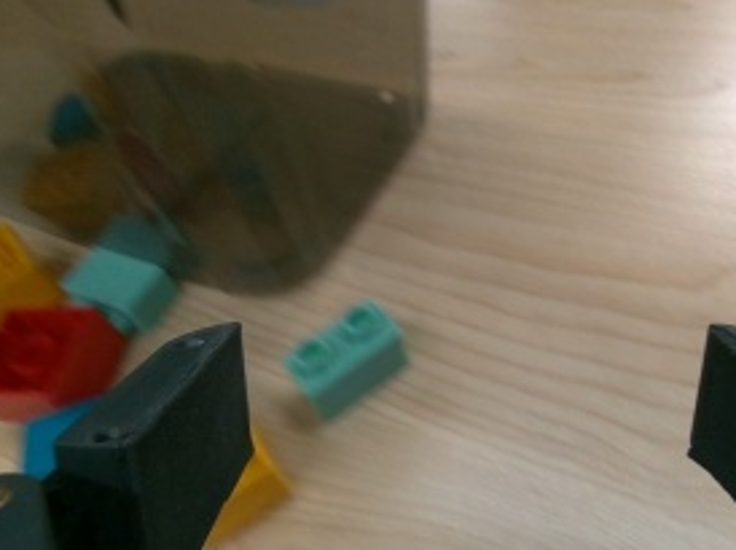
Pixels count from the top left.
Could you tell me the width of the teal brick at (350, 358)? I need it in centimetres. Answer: 2.2 centimetres
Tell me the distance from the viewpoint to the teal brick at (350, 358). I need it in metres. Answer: 0.160 metres
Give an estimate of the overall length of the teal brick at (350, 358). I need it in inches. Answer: 1.2 inches
